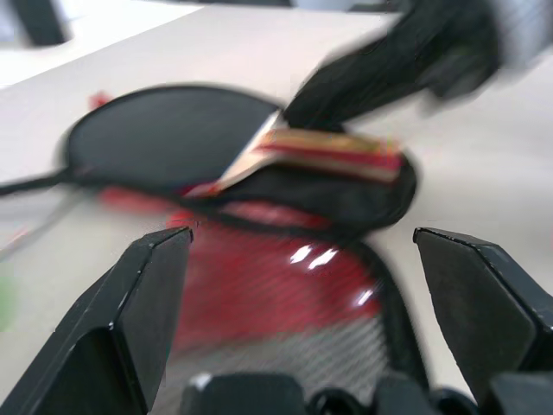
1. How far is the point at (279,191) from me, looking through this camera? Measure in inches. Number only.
8.3
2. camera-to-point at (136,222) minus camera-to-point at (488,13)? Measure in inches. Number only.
3.0
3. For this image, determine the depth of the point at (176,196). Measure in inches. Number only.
8.2
